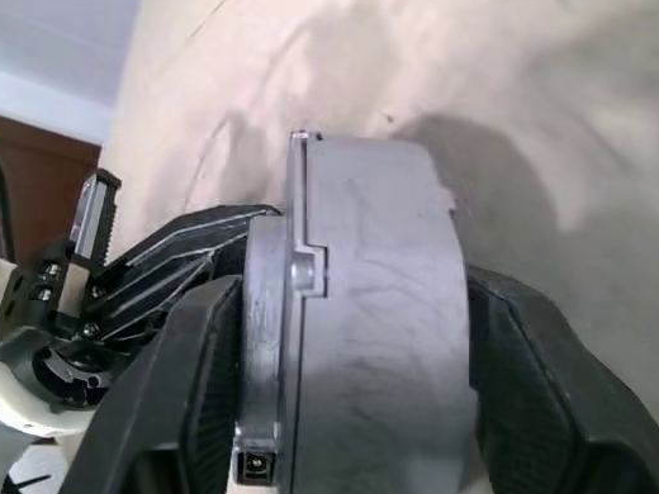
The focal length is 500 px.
Relative to the camera, the spot at <442, 316> sits at a depth of 3.1 inches.
The camera is separated from the spot at <349, 82> by 7.7 inches.
The depth at the spot at <562, 333> is 2.8 inches.
Between the spot at <237, 1> and the spot at <579, 295>, the one closer to the camera is the spot at <579, 295>.
The z-distance from the camera to the spot at <444, 198> is 3.7 inches.
The spot at <579, 295> and the spot at <442, 316> are 1.4 inches apart.
The depth at the spot at <505, 300> is 3.1 inches.
